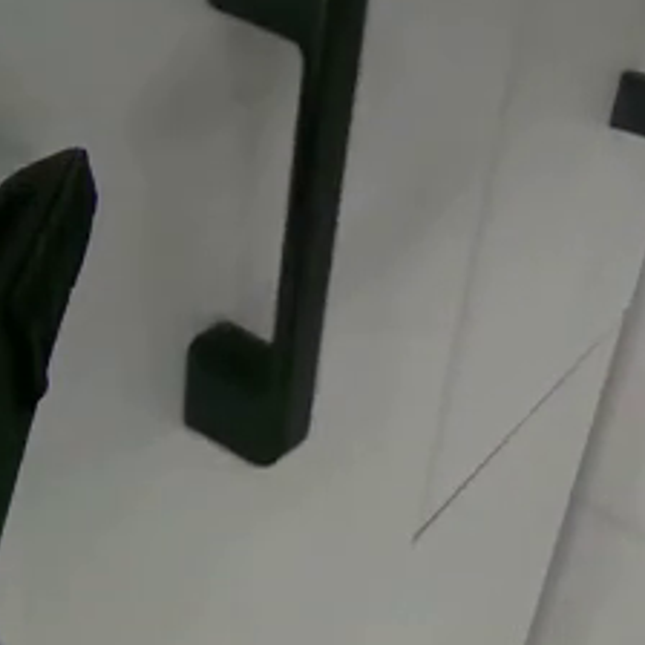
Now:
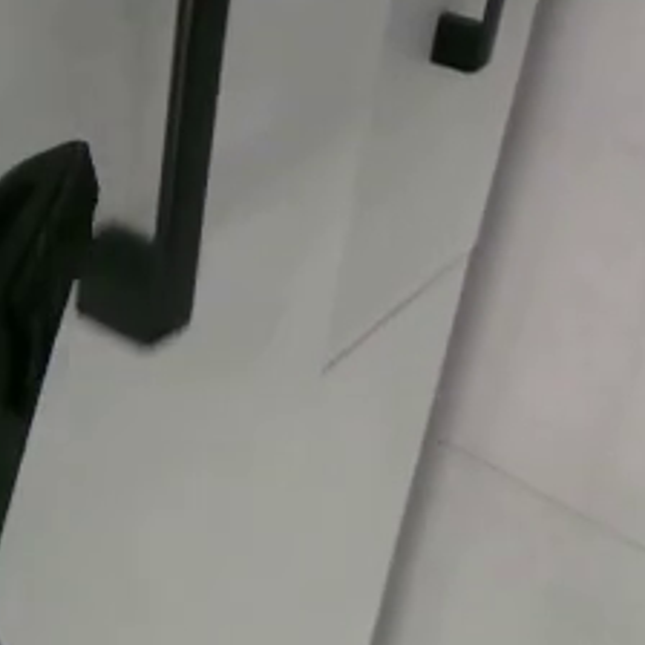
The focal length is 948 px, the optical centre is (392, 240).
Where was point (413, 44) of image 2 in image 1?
[588, 109]
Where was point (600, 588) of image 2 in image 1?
out of view
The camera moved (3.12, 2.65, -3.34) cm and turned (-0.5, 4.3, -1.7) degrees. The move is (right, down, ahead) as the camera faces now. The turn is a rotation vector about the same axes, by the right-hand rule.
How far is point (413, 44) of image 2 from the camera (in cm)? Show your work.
Match in image 1: (588, 109)
Lens distortion: small
Without the rotation = (588, 109) rotated by (0.5, -4.3, 1.7) degrees = (519, 107)
Parallax in x = 519 − 413 = 106 px
Pixels from centre = 519 − 392 = 127 px
Depth = (focal length × move right − pixels from centre × move ahead) / parallax = (948 × 3.12 − 127 × (-3.34)) / 106 = (2957.76 − (-424.18)) / 106 = 3381.94 / 106 = 31.9 cm
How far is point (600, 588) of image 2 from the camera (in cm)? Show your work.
Match in image 1: out of view, so can't triangulate
Depth ≈ 70.8 cm
